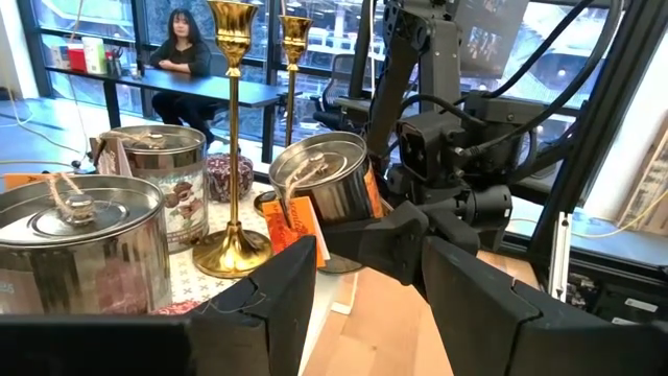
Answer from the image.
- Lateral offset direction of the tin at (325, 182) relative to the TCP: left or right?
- Left
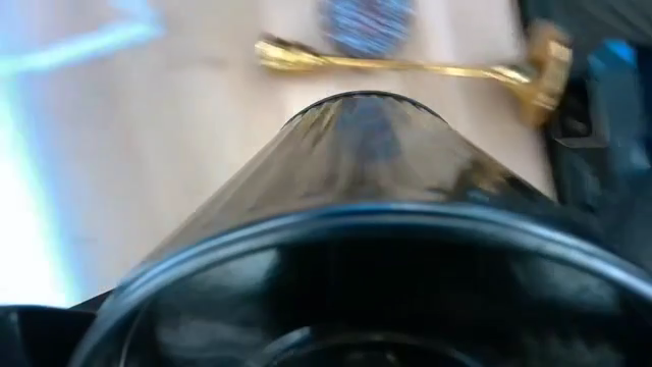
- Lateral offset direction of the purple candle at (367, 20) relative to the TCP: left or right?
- Right
